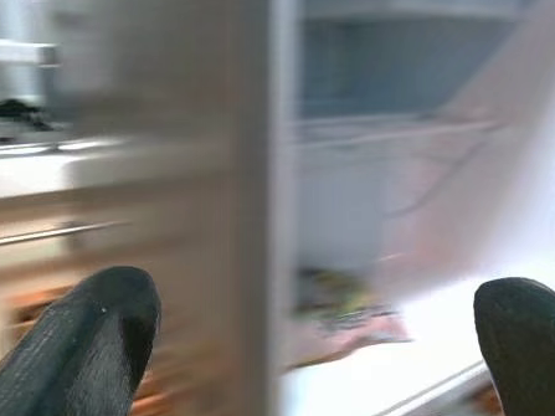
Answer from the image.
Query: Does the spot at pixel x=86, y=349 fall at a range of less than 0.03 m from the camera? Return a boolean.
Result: False
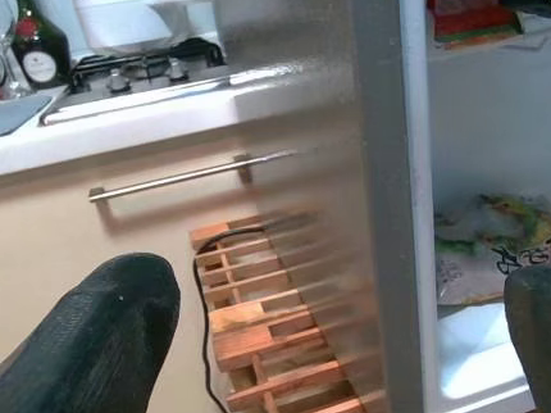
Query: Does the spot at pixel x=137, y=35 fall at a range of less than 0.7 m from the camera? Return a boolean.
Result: False
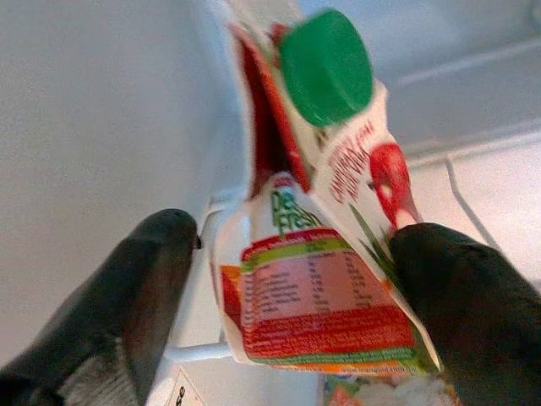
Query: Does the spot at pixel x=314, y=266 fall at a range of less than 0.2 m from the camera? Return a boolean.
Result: True
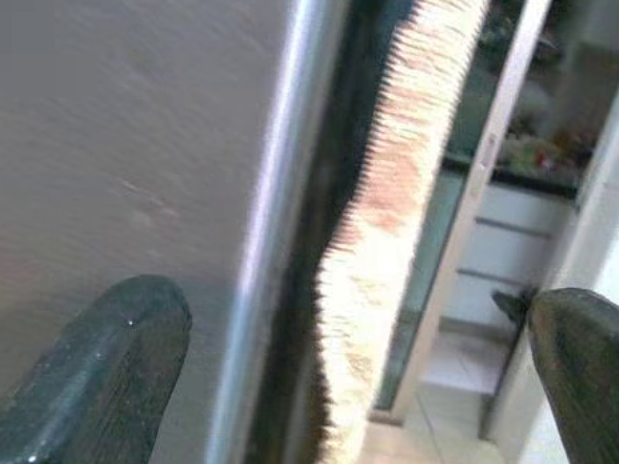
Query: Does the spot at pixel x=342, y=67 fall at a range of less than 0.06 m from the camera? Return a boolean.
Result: False
